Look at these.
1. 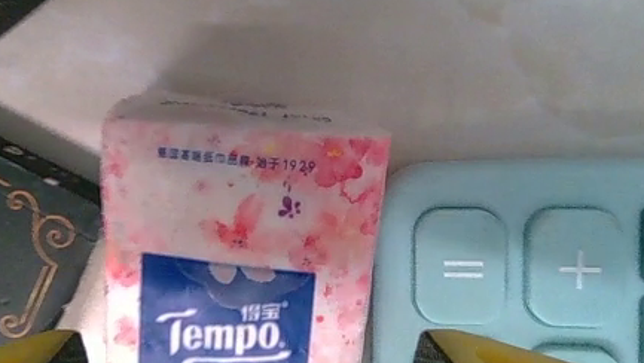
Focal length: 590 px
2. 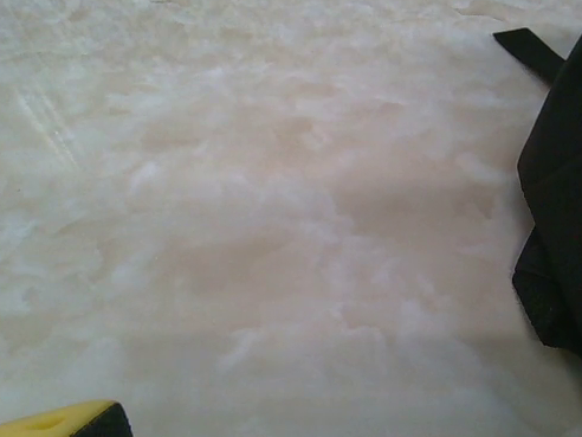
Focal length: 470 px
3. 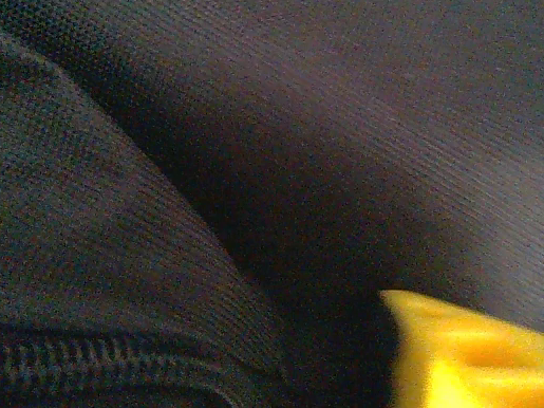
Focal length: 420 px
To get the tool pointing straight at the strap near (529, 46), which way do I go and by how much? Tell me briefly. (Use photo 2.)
Correction is 10.6 cm to the right and 6.4 cm up.

